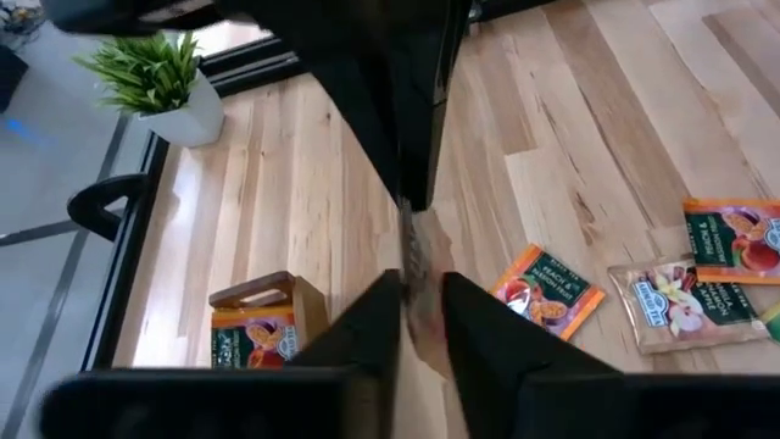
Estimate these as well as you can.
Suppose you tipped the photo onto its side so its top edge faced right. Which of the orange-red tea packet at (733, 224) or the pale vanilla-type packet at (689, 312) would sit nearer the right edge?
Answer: the orange-red tea packet
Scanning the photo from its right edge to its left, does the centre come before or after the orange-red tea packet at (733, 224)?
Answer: after
